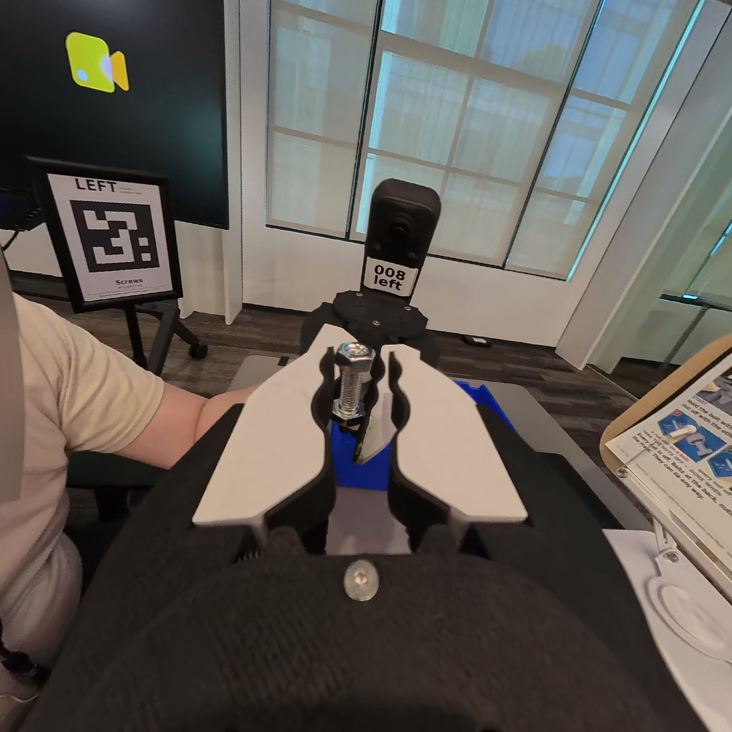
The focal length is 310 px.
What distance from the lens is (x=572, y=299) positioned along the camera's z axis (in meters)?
3.154

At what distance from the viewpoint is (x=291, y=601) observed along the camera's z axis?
4.8cm

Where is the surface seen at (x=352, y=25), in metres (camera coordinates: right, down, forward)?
(-0.094, -2.371, 2.140)

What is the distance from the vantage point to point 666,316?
3299 millimetres

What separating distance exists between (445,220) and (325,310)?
295.8 cm

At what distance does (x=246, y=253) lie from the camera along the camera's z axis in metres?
2.705

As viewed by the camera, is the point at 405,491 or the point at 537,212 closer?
the point at 405,491

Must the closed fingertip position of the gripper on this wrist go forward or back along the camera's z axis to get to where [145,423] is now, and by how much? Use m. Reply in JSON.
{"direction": "forward", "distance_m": 0.221}

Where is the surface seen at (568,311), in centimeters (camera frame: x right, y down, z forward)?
(211.6, -57.2, 321.2)

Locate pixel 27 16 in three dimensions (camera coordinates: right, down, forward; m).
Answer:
(-1.030, -1.062, 0.935)

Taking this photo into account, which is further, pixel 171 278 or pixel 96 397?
pixel 171 278

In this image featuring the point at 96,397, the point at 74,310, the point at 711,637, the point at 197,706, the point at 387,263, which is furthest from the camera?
the point at 74,310

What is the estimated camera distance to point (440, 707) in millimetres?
38

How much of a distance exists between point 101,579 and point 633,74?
390.7 centimetres

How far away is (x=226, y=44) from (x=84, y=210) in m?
2.106

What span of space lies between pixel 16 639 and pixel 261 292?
111.18 inches

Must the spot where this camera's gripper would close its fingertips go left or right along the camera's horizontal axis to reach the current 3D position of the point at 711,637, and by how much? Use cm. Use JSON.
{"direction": "right", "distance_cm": 41.1}

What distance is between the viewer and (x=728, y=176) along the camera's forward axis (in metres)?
2.435

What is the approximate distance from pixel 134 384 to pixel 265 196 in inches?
103.70

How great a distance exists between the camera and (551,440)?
669mm

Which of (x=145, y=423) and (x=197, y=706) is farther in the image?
(x=145, y=423)

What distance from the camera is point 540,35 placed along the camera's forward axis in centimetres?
223.6

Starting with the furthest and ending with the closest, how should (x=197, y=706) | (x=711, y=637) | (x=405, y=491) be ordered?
(x=711, y=637)
(x=405, y=491)
(x=197, y=706)

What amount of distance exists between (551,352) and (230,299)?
3336 millimetres

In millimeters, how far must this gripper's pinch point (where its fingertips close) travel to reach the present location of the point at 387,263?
110

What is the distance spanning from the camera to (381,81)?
2296 mm

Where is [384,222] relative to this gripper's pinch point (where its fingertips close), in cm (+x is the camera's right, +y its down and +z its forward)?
(1.4, -8.8, 5.7)
